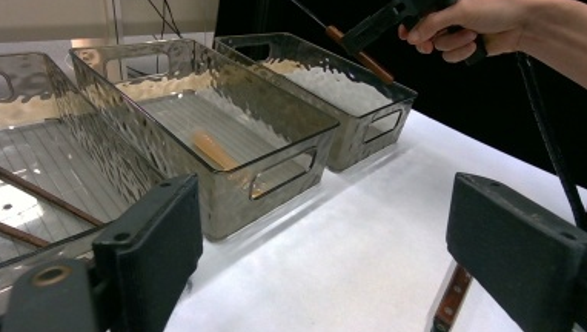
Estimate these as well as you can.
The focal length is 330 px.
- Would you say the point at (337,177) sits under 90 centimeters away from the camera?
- yes
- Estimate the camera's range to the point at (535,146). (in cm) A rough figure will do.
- 98 centimeters
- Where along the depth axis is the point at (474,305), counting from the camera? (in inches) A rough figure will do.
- 11 inches
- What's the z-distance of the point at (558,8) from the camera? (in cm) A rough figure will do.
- 30 centimeters
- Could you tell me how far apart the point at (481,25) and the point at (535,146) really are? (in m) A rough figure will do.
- 0.85 meters
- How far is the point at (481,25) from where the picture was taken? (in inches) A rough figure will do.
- 13 inches
